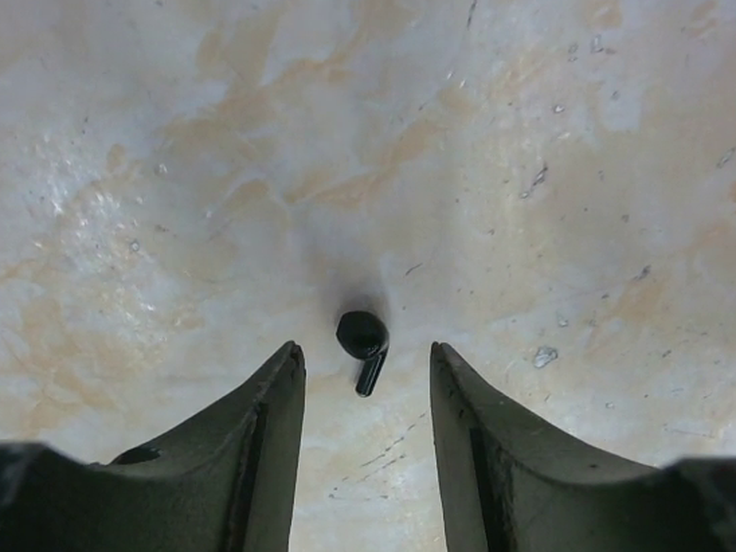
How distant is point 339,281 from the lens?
0.542 ft

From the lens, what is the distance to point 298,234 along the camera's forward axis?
6.20 inches

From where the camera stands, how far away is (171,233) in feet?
0.50

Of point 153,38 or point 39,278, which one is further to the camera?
point 39,278

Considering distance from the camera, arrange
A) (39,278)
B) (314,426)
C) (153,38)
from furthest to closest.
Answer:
(314,426) → (39,278) → (153,38)

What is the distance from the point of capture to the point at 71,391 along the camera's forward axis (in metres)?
0.17

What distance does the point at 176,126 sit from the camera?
0.14 meters

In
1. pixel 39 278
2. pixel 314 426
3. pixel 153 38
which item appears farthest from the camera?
pixel 314 426

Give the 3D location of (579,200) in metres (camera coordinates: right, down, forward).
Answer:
(0.066, -0.023, 0.164)

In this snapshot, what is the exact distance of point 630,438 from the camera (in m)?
0.21

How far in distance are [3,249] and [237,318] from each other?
69 millimetres

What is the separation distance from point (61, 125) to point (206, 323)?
0.224ft

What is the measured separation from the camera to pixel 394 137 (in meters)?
0.15

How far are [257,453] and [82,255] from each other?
3.97 inches

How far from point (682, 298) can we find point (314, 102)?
14.2cm

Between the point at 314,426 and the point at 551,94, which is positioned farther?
the point at 314,426

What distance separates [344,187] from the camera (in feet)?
0.50

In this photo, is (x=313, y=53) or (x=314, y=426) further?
(x=314, y=426)

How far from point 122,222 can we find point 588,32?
14.0 centimetres

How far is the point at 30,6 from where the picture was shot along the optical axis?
12.6cm

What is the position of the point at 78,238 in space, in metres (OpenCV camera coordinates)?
(-0.084, -0.011, 0.150)

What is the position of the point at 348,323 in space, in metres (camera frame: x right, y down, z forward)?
(-0.006, 0.015, 0.168)

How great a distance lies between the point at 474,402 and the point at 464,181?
0.258ft
